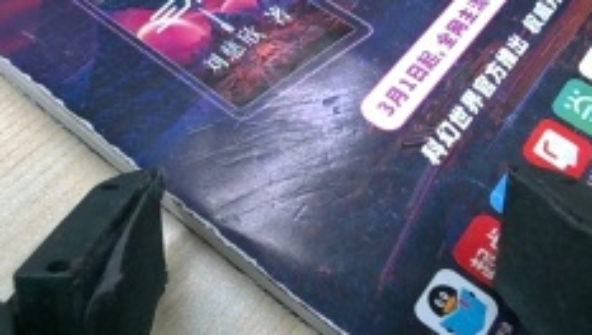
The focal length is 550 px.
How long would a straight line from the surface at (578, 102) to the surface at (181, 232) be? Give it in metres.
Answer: 0.096 m
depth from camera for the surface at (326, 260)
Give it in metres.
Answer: 0.106 m
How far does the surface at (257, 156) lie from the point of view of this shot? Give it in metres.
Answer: 0.116 m
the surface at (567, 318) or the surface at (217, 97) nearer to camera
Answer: The surface at (567, 318)
